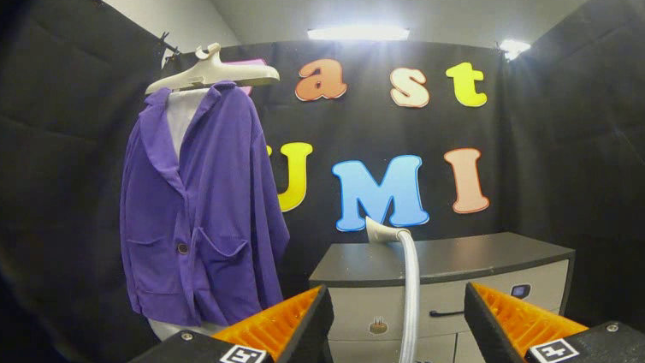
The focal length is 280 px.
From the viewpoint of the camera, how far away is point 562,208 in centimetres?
68.4

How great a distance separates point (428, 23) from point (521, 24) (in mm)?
1125

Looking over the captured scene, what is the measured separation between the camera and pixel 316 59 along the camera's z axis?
1232 millimetres

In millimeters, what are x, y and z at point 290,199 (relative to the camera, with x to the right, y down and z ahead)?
(-127, 78, 1092)

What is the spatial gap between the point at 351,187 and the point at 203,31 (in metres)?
2.461

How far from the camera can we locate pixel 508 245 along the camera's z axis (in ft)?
1.744

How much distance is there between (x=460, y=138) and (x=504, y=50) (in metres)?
0.660

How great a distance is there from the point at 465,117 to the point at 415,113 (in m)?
0.223

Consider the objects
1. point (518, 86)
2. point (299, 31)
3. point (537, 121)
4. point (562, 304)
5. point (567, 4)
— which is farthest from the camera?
point (299, 31)

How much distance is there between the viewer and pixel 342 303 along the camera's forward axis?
44.3 cm

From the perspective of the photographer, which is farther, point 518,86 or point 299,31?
point 299,31

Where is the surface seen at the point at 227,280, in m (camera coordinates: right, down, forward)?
(-0.193, 0.215, 0.494)

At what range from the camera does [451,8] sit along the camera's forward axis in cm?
215.0

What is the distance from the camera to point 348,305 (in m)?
0.441

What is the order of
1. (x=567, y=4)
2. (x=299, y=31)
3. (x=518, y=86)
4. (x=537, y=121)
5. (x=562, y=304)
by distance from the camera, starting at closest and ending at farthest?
1. (x=562, y=304)
2. (x=537, y=121)
3. (x=518, y=86)
4. (x=567, y=4)
5. (x=299, y=31)

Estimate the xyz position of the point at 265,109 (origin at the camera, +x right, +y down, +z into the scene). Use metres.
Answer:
(-0.264, -0.356, 1.192)

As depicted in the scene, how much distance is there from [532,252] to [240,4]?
3309mm

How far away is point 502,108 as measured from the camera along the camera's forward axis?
39.83 inches

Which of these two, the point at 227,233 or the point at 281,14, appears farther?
the point at 281,14

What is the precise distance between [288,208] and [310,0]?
8.357ft

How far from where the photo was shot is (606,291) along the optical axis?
0.428m

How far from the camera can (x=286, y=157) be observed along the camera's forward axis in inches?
44.55
